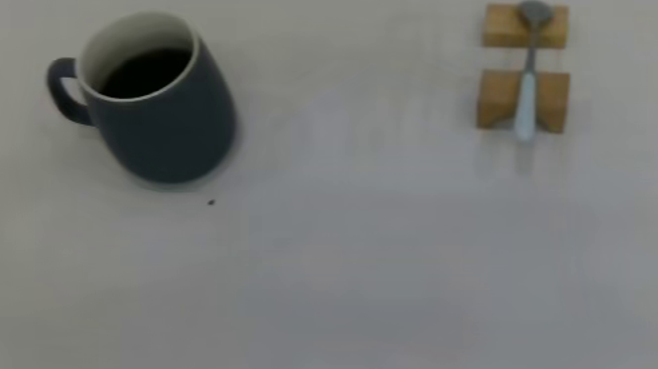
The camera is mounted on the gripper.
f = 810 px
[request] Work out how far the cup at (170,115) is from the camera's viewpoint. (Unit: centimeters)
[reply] 52.4 cm.
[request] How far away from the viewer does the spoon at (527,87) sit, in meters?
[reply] 0.541 m.
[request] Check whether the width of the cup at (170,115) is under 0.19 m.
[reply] Yes.
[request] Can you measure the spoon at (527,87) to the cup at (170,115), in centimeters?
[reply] 23.4 cm.
